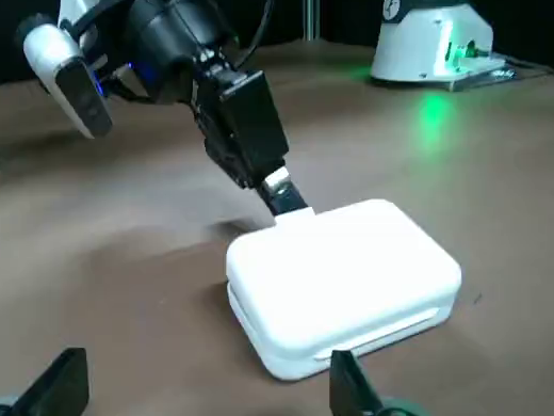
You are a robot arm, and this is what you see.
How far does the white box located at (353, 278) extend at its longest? Roughly 0.110 m.
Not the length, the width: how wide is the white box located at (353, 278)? Roughly 0.077 m.
